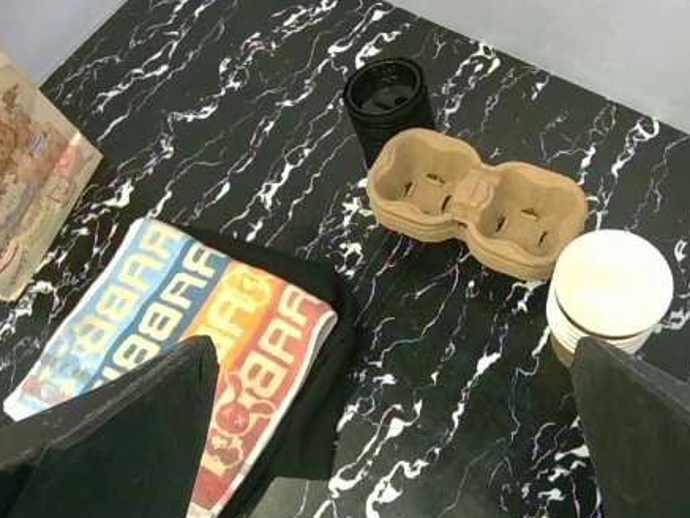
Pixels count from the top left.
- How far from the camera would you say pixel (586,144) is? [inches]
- I'd estimate 26.9 inches.
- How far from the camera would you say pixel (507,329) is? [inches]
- I'd estimate 24.3 inches.
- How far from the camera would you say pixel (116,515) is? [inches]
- I'd estimate 3.9 inches.
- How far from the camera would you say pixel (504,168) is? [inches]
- I'd estimate 24.1 inches.
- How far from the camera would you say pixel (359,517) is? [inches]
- I'd estimate 22.6 inches.
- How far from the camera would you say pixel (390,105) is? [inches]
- I'd estimate 26.1 inches.
